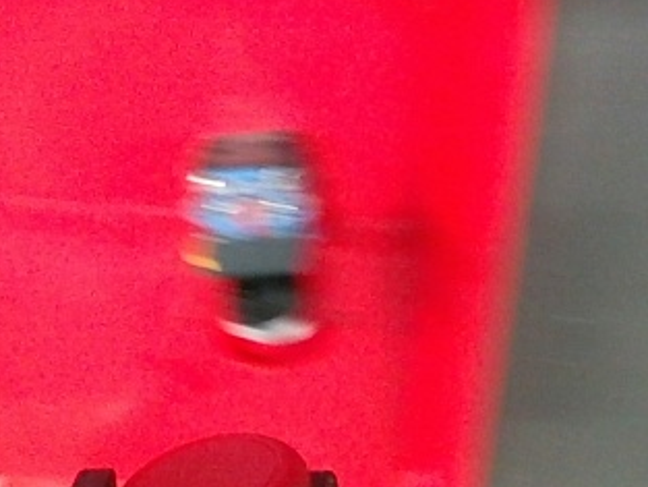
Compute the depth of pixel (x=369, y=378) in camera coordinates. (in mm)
326

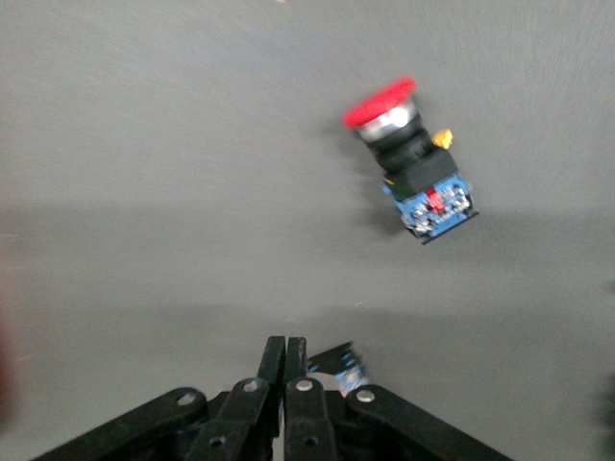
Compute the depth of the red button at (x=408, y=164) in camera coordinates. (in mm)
179

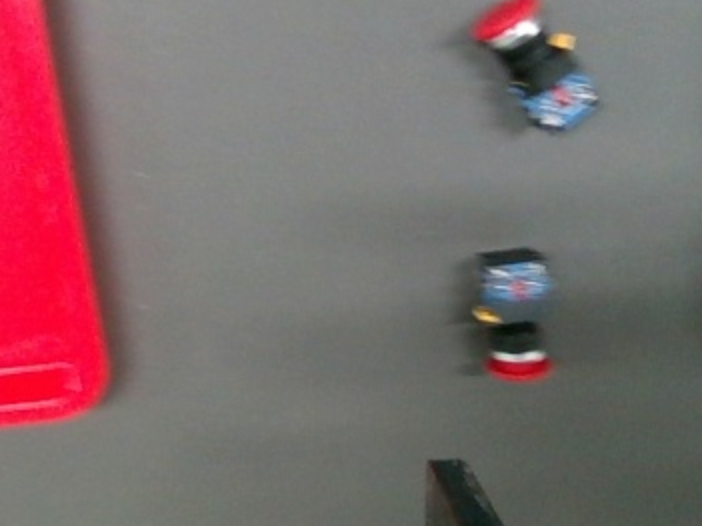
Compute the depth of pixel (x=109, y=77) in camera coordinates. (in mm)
438

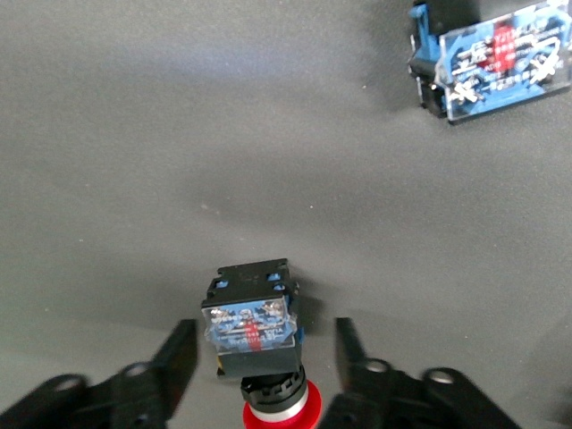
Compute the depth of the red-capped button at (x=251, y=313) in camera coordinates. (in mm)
127

